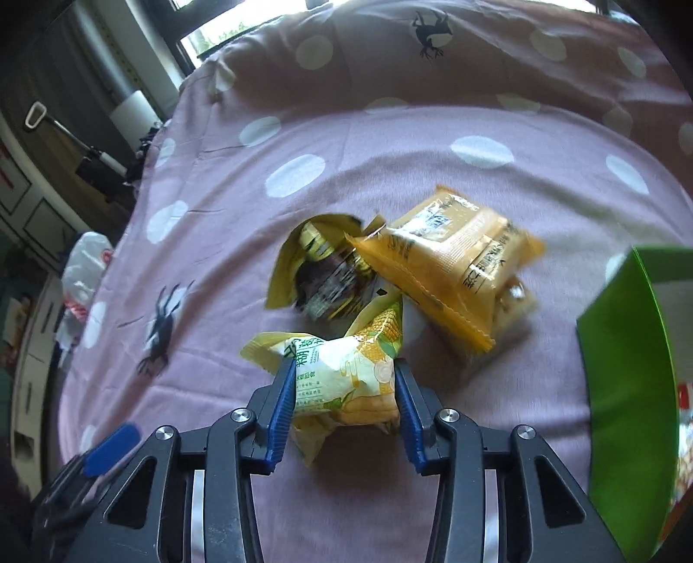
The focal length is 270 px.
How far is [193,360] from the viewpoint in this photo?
18.4cm

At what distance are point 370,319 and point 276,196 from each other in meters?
0.193

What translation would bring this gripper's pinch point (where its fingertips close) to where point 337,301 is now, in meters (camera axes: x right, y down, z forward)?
(-0.005, -0.034, 0.014)

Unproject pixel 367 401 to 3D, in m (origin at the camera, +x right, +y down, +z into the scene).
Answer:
(0.009, 0.039, 0.093)

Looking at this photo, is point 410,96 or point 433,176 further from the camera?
point 410,96

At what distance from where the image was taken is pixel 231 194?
282mm

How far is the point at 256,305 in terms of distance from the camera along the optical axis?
0.194 m

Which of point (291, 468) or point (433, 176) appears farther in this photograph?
point (433, 176)

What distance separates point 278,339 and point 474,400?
0.355 ft

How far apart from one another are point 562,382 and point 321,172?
0.893ft

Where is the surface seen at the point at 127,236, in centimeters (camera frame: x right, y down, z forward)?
(-38.4, -10.6, 34.7)

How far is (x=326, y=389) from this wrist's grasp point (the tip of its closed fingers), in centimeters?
3.3

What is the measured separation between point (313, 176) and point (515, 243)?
20.8cm

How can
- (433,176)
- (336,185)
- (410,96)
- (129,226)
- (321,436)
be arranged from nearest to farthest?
(321,436) < (433,176) < (336,185) < (410,96) < (129,226)

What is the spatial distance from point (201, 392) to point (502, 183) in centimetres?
29.5

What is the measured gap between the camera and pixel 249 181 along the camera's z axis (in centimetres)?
28.6

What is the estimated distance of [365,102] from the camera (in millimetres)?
333

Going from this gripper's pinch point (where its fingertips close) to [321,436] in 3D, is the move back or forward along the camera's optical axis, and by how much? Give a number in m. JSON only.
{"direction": "back", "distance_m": 0.021}

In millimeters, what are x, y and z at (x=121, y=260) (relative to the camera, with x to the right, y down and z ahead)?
(-339, -54, 298)

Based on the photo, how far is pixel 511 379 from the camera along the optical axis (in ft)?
0.396

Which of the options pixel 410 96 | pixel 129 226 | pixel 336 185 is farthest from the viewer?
pixel 129 226

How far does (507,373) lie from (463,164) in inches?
7.28

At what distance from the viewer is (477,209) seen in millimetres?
127

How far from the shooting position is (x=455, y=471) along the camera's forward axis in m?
0.053

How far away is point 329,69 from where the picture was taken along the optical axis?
320mm

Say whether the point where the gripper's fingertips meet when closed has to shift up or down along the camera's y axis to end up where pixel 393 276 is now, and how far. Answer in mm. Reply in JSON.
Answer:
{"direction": "up", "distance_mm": 46}
